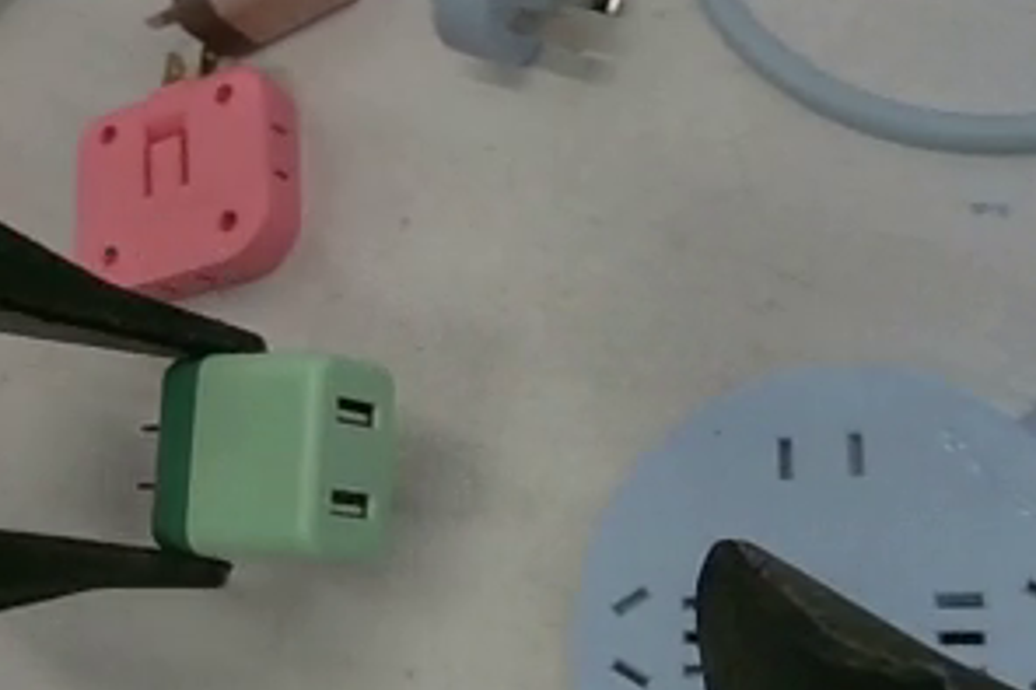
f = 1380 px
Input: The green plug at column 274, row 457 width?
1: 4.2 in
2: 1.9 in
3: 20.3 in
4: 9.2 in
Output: 2
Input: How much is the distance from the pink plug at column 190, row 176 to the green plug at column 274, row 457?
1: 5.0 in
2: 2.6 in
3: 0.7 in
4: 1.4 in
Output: 1
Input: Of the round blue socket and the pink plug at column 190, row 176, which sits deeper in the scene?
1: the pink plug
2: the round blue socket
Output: 1
